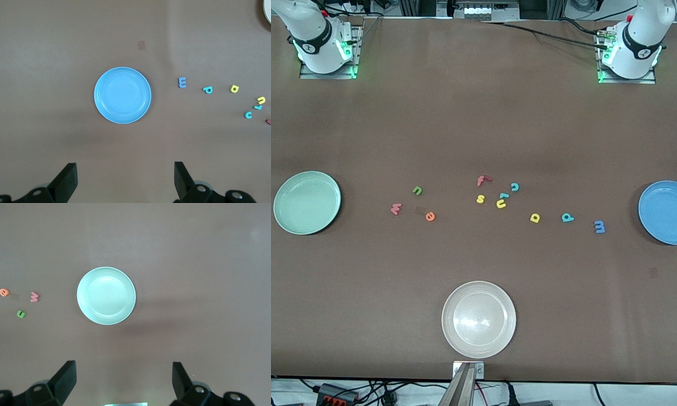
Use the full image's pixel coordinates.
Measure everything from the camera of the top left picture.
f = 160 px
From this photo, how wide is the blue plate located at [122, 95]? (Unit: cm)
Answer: approx. 19.9 centimeters
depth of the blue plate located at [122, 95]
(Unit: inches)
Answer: approx. 23.1 inches
